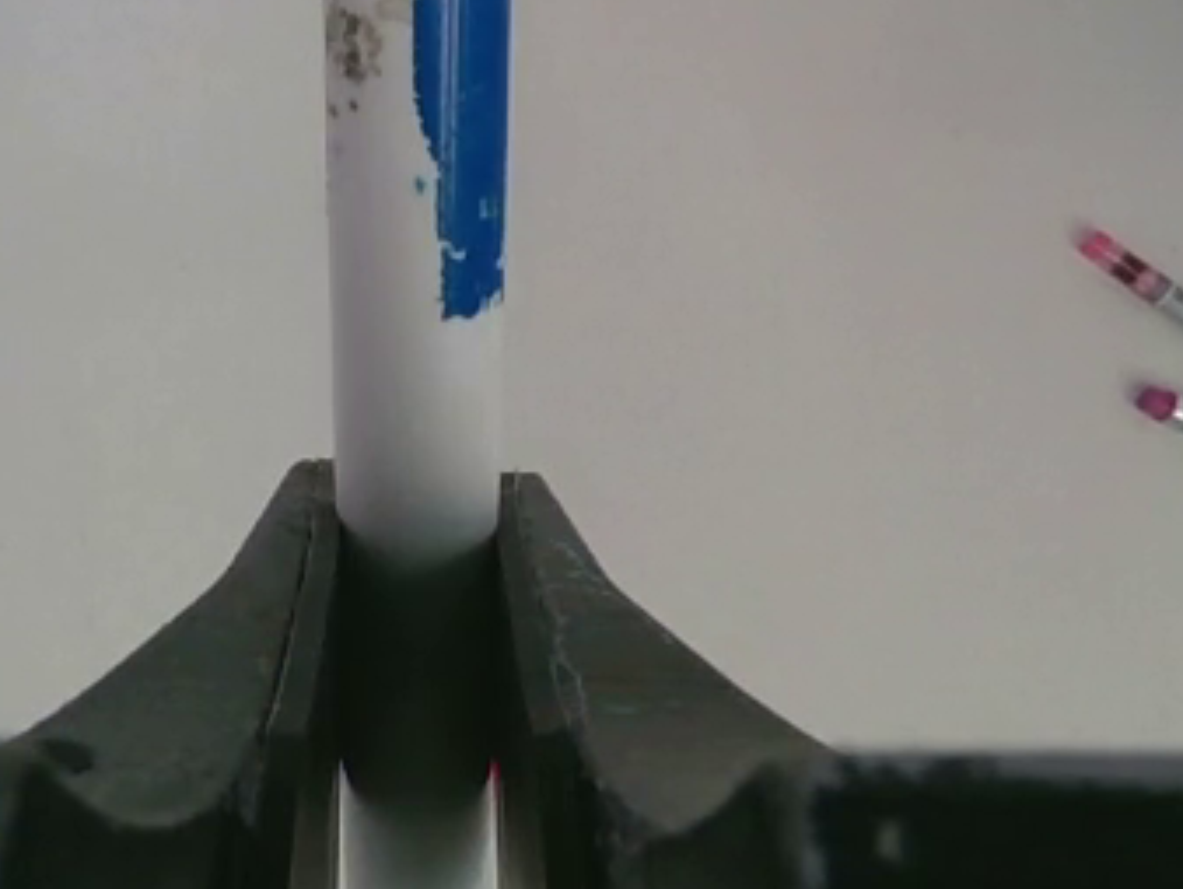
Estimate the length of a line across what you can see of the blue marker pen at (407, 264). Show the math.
True span ≈ 1.4 cm
Opposite edges: (330, 264), (502, 264)
Span in pixels = 502 - 330 = 172 px
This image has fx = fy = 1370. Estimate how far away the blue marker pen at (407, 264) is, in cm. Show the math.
Depth = focal length * true span / span in pixels = 1370 * 1.4 / 172 = 11.2 cm
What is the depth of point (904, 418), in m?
0.427
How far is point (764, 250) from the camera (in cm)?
43.6
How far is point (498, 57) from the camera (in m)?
0.108
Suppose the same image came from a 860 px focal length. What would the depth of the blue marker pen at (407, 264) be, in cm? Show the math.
Depth = focal length * true span / span in pixels = 860 * 1.4 / 172 = 7.0 cm
